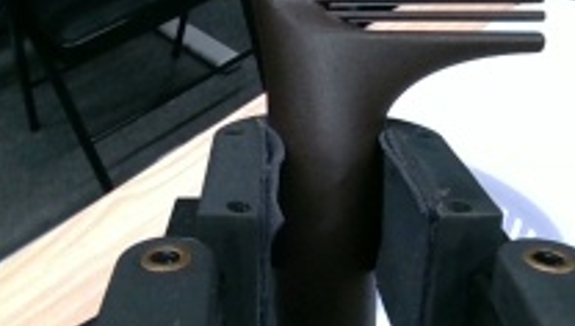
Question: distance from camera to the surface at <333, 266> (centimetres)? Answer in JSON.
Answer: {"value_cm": 10.2}

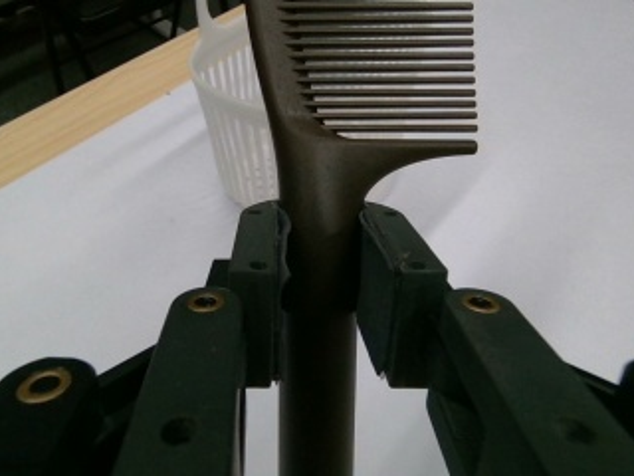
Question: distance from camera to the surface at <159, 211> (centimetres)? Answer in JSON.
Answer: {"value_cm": 26.6}

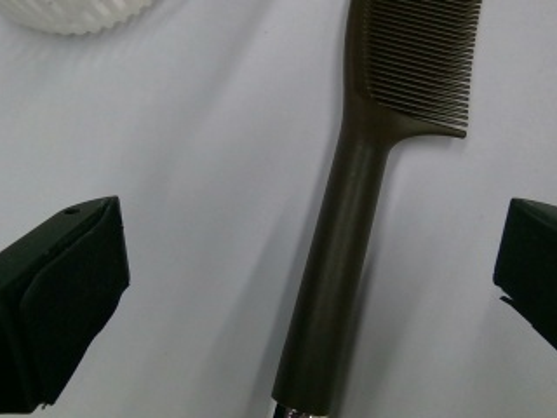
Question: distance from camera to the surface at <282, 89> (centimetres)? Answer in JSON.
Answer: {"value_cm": 15.5}

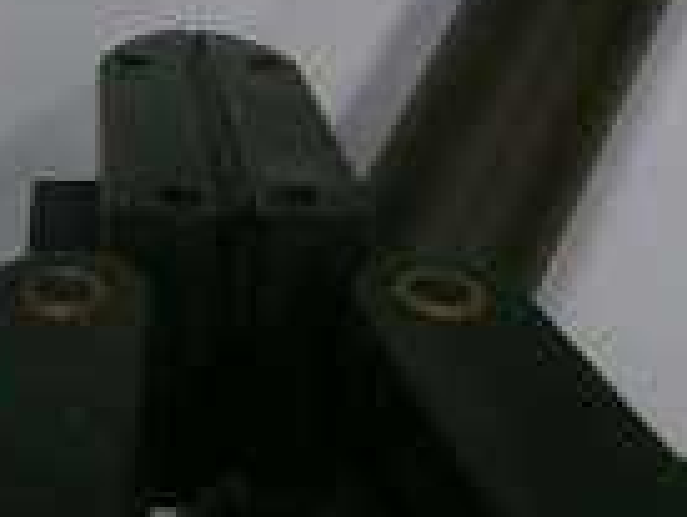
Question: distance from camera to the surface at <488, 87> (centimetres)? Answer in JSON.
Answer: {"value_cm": 11.7}

